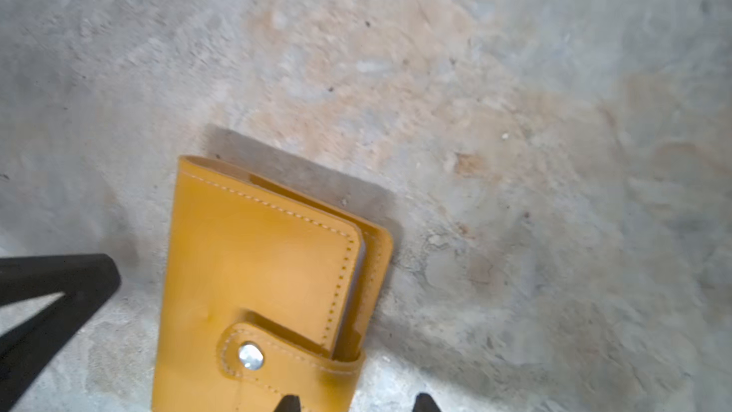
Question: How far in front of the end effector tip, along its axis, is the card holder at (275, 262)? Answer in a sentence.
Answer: Along the tool axis, the card holder at (275, 262) sits beyond the tool tip by 1.2 in.

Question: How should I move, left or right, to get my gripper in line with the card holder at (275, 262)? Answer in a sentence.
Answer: In this image, the card holder at (275, 262) sits on the gripper's left.

